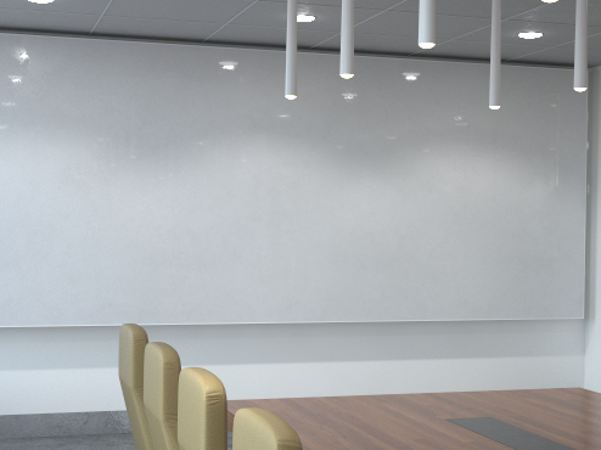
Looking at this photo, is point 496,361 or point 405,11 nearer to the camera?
point 405,11

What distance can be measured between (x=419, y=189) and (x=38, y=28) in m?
3.73

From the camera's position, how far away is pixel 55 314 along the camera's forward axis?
9.21 meters

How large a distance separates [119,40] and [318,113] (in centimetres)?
189

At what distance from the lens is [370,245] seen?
10032mm

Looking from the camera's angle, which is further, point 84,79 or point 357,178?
point 357,178

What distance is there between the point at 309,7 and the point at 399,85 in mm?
2205

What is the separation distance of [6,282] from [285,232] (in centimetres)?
247

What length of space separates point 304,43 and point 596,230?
3537 millimetres

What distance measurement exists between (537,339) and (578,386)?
0.68m

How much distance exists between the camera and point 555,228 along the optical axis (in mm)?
10590

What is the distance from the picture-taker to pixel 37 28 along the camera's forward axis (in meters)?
9.17

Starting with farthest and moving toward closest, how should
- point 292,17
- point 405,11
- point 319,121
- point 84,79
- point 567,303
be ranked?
1. point 567,303
2. point 319,121
3. point 84,79
4. point 405,11
5. point 292,17

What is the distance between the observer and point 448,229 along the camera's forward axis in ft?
33.6

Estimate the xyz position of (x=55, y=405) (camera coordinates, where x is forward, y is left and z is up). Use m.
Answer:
(9.41, 2.14, -1.57)

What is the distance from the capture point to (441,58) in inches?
412

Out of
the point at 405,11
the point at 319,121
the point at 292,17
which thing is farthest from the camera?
the point at 319,121

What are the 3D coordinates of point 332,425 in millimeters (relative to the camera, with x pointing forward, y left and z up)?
(5317, -160, -988)

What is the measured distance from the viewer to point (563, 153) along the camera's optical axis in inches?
418

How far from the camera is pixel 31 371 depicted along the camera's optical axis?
9.36m

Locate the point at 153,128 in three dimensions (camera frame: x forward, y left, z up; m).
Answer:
(9.44, 1.28, 0.84)

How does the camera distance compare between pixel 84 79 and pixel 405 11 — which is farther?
pixel 84 79

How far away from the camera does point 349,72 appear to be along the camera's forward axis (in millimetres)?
5382
